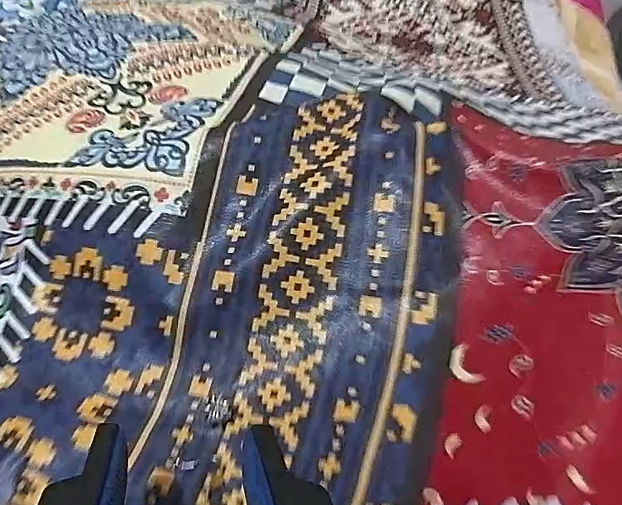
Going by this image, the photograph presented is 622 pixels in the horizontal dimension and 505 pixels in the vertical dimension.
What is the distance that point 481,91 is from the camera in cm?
33.7

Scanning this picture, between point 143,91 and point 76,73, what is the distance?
37 mm

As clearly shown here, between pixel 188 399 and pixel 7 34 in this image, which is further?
pixel 7 34

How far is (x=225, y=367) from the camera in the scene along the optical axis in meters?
0.159

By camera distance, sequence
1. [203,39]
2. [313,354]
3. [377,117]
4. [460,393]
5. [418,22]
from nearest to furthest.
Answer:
[460,393], [313,354], [377,117], [203,39], [418,22]

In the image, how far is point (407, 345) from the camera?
0.154 m

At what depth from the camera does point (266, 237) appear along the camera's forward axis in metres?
0.169

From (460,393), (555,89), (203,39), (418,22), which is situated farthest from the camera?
(418,22)

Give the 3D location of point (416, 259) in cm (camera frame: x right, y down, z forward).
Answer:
(3.5, 0.2, 16.7)

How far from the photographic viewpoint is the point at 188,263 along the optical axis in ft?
0.552

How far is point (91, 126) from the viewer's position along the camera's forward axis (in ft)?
0.644

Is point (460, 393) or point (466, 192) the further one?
point (466, 192)

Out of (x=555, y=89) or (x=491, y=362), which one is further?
(x=555, y=89)

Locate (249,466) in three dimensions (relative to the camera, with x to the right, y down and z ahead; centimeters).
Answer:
(-1.2, 4.7, 10.5)

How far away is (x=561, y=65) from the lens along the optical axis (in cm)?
40.0

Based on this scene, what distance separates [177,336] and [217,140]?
0.071 m

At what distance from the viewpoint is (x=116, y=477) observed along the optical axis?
3.54 inches

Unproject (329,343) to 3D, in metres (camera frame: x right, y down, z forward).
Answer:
(0.006, 0.028, 0.160)

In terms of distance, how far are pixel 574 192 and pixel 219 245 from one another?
0.129 m

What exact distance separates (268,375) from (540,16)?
1.601 feet

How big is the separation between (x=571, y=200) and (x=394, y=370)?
89mm

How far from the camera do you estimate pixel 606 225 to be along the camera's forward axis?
0.501ft

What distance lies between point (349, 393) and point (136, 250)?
0.086 meters
